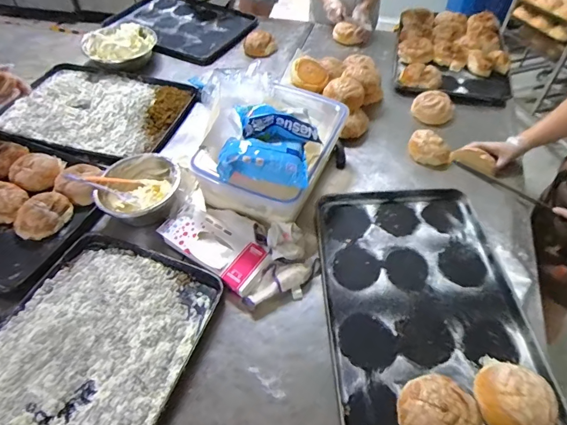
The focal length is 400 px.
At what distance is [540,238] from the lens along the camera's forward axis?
107.5cm

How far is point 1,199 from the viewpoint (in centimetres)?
98.5

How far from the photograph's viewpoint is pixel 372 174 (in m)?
1.095

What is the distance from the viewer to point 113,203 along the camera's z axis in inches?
38.82

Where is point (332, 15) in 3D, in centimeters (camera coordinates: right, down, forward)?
(20.0, -80.6, 154.9)

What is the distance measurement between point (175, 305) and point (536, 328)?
29.07 inches

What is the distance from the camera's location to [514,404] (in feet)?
2.278

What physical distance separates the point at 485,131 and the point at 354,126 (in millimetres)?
406

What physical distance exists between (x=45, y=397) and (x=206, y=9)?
154.0 cm

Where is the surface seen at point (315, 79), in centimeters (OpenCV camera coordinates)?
(9.7, -41.0, 118.4)

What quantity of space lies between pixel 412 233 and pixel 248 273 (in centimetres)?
40.8

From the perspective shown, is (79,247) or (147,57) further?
(147,57)

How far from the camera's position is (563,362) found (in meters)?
1.595

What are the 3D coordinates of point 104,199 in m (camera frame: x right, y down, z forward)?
(-0.441, -0.034, 0.982)

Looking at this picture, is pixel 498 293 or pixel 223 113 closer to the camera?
pixel 498 293

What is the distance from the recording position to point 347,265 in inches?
36.87

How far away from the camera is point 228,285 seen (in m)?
0.875

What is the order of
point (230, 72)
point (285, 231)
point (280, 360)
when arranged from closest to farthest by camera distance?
1. point (280, 360)
2. point (285, 231)
3. point (230, 72)

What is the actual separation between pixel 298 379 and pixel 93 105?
1.056 metres

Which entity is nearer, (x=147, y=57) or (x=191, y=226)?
(x=191, y=226)

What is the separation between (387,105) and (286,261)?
66.5cm

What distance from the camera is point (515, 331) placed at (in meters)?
0.816

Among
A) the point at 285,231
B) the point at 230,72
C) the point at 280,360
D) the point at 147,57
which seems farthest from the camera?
the point at 147,57
